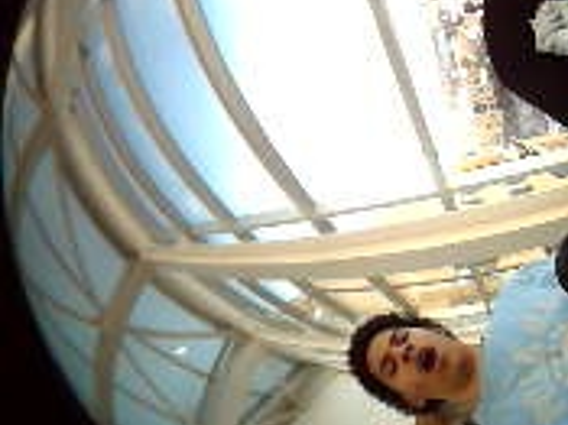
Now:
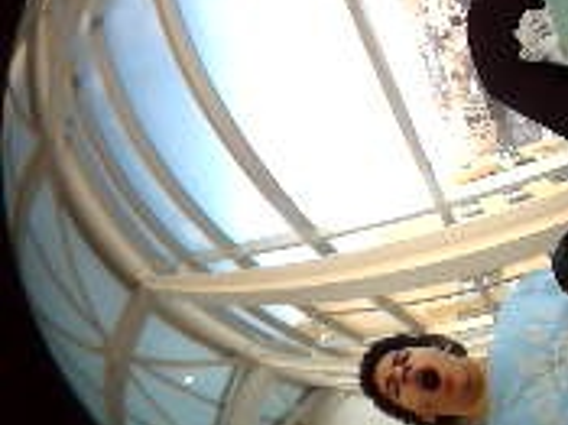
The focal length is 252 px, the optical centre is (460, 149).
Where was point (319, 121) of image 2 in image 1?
[327, 100]
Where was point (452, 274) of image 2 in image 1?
[450, 259]
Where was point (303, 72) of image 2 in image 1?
[313, 50]
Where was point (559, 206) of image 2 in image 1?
[560, 200]
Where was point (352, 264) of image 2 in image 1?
[350, 243]
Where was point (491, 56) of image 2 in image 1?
[506, 45]
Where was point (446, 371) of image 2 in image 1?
[443, 353]
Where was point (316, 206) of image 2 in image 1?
[317, 182]
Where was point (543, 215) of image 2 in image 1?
[544, 209]
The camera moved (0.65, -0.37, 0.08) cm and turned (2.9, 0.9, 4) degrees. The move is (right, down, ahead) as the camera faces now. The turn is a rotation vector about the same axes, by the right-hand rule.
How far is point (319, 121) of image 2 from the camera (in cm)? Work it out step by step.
Same point in image 1: (327, 100)
Lens distortion: too large to triangulate
Depth by eye: about 145.6 cm
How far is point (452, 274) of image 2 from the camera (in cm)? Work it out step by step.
Same point in image 1: (450, 259)
Lens distortion: too large to triangulate
Depth by eye: about 145.2 cm
